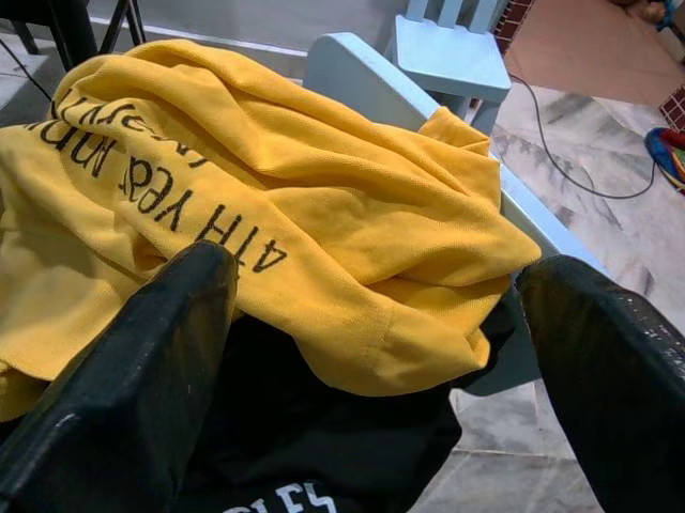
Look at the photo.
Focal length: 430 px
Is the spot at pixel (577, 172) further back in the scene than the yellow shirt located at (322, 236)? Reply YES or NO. YES
